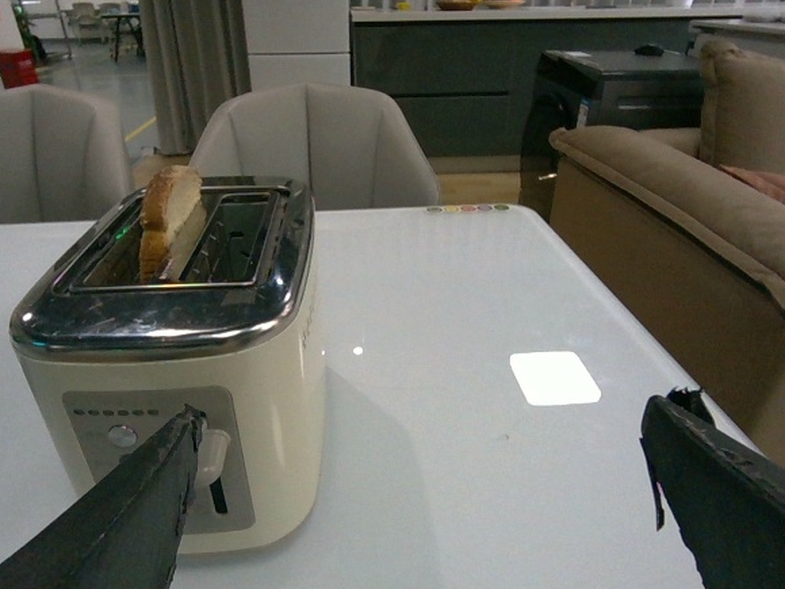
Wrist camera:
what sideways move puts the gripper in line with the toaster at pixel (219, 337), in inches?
2.8 in left or so.
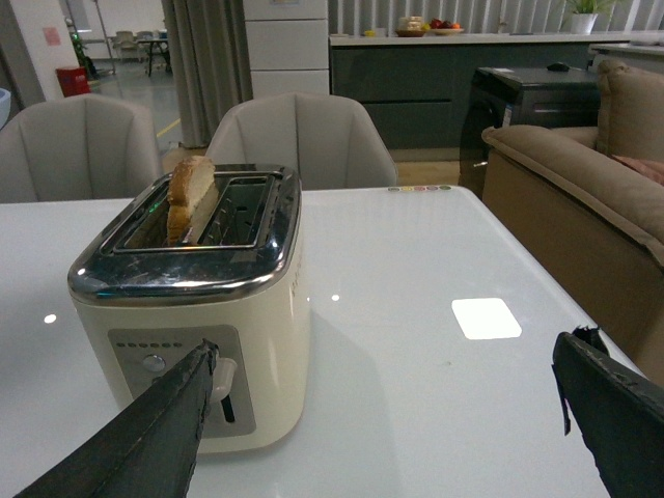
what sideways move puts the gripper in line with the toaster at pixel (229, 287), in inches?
2.8 in left or so.
